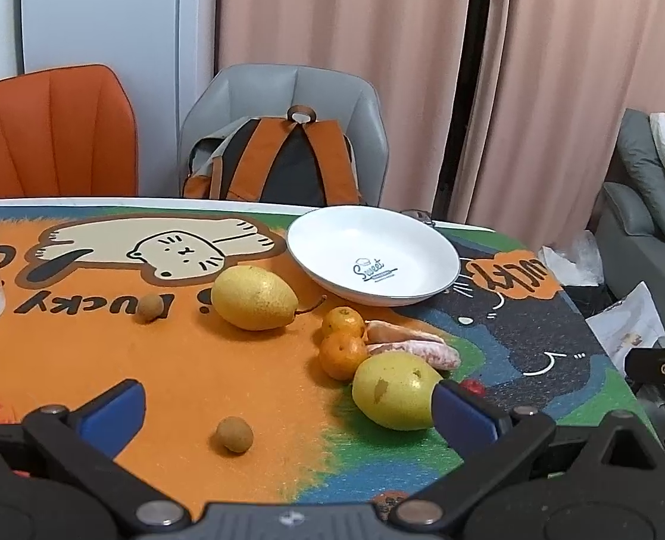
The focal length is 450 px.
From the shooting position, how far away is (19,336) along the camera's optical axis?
14.34 inches

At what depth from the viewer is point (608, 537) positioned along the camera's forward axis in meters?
0.048

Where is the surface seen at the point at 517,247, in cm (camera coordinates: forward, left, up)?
(66.7, -29.8, 3.7)

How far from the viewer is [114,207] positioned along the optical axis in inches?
24.24

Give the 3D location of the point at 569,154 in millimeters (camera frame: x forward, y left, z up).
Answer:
(1785, -1099, 528)

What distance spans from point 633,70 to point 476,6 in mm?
894

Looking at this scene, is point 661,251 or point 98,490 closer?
point 98,490

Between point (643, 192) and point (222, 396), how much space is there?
2.164m

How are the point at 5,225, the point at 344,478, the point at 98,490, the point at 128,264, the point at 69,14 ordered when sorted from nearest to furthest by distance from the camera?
the point at 98,490
the point at 344,478
the point at 128,264
the point at 5,225
the point at 69,14

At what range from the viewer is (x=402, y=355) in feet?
1.138

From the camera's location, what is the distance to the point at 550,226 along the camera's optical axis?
200.6 cm

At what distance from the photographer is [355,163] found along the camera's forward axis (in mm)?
948

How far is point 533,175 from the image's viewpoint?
183.1cm

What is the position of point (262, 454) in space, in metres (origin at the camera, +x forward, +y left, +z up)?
(0.313, 0.051, -0.140)

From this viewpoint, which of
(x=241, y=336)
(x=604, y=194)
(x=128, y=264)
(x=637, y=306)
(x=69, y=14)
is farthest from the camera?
(x=604, y=194)

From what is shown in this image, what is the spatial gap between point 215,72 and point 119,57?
0.520m

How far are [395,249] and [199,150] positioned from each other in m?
0.561

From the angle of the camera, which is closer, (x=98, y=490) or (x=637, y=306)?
(x=98, y=490)

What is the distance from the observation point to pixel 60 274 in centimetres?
45.9

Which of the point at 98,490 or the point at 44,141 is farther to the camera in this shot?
the point at 44,141

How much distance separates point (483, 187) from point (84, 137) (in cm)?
155.6

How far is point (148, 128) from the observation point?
1.124m

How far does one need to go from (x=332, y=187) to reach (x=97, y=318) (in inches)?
22.38
